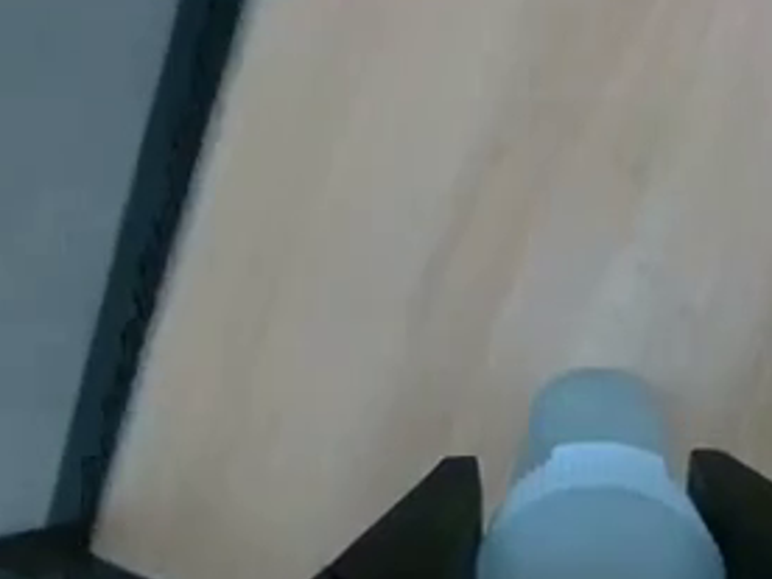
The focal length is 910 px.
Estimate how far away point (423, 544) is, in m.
0.080
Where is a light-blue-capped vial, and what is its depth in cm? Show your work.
Pixel: (599, 577)
Endpoints: (482, 551), (720, 551)
Span in pixels = 720 − 482 = 238 px
Physical span ≈ 2.2 cm
Distance = focal length × physical span / span in pixels = 910 × 2.2 / 238 = 8.4 cm
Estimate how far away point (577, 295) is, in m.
0.157
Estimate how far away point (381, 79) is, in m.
0.166
